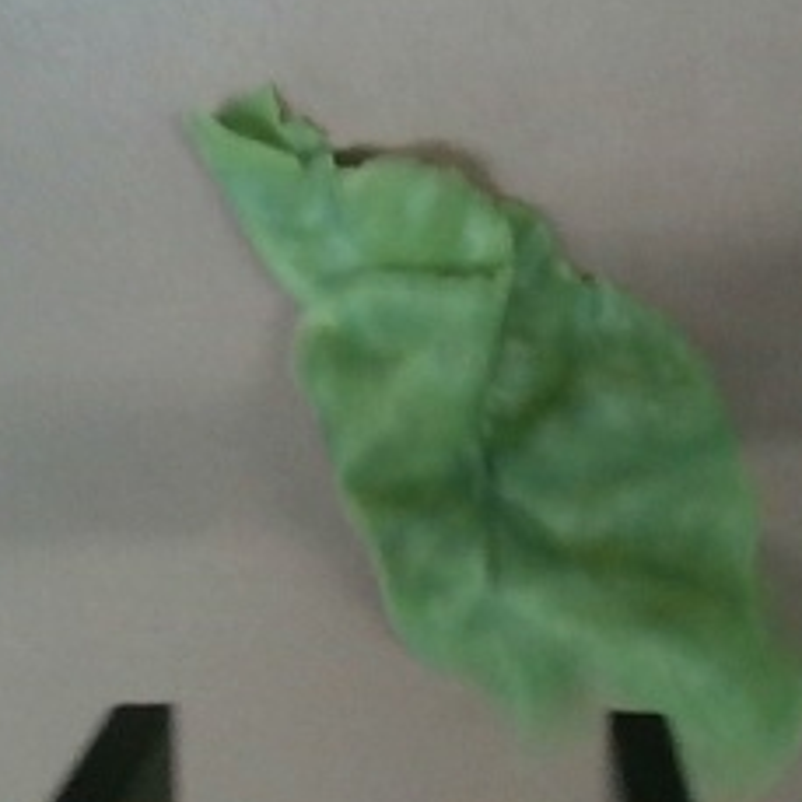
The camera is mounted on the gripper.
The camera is 23.3 cm above the table.
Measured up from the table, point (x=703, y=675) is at 2.0 cm.
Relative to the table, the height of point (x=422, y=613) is 2.5 cm.
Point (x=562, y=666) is 2.0 cm above the table.
